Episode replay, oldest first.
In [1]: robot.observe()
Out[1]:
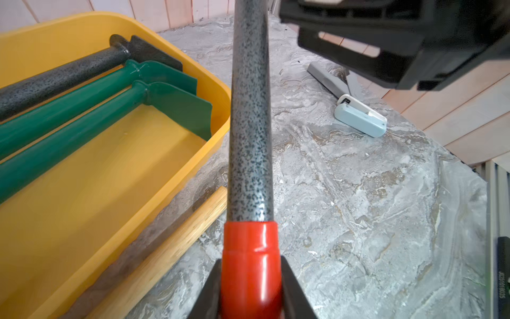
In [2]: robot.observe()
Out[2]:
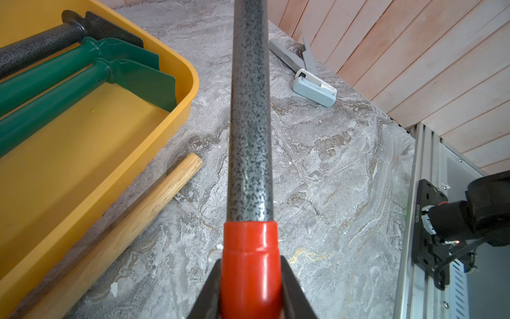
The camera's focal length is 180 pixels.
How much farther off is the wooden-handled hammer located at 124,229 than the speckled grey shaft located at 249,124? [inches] 4.4 inches
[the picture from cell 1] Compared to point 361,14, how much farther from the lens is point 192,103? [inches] 5.4 inches
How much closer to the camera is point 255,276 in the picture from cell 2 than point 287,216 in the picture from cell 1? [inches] 7.2 inches
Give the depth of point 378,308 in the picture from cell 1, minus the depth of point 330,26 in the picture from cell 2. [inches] -11.2 inches
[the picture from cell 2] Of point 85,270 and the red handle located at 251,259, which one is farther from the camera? point 85,270
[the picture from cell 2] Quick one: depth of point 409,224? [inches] 13.4 inches
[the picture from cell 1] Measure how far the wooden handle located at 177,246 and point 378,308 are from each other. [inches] 10.0 inches
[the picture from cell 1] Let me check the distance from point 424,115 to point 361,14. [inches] 21.7 inches
